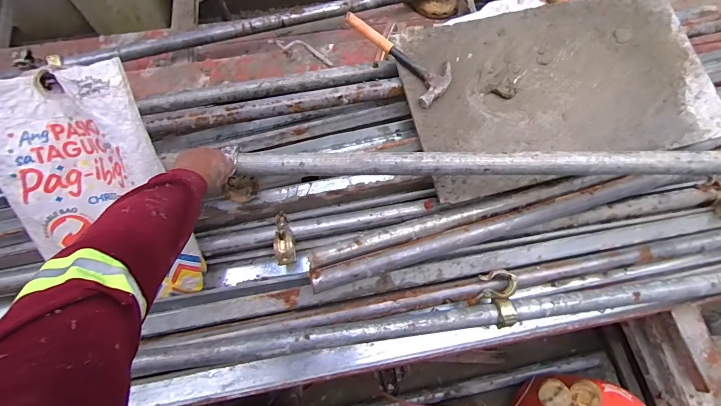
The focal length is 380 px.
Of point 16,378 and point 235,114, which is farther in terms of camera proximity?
point 235,114

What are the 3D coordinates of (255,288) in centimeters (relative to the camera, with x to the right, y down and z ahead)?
(-25.0, 20.4, 89.8)

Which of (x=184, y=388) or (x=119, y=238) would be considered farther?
(x=184, y=388)

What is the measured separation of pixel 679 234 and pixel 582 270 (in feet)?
0.926

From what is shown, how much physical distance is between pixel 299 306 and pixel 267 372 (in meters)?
0.178

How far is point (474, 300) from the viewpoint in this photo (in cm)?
88.3

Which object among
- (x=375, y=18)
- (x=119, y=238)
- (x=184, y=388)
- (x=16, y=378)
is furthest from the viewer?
(x=375, y=18)

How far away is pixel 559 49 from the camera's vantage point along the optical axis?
3.126 ft

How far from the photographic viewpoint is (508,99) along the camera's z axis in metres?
0.919

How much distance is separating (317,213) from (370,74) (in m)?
0.396

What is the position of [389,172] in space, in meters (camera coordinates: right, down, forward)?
(0.059, -0.063, 0.777)

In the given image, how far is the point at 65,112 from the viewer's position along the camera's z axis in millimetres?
718

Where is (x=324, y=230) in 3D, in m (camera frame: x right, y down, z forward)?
(-0.087, 0.066, 0.916)

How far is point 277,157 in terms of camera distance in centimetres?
77.8

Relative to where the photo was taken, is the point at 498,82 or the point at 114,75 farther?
the point at 498,82

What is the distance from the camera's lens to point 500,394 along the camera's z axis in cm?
130.6

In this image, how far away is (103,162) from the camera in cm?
75.3

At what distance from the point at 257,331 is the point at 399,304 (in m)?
0.333

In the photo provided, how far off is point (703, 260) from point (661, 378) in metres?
0.375

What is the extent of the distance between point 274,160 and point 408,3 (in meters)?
0.952

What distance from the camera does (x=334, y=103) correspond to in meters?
0.951

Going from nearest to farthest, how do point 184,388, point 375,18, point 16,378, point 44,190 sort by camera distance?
1. point 16,378
2. point 44,190
3. point 184,388
4. point 375,18

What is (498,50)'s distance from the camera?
37.31 inches
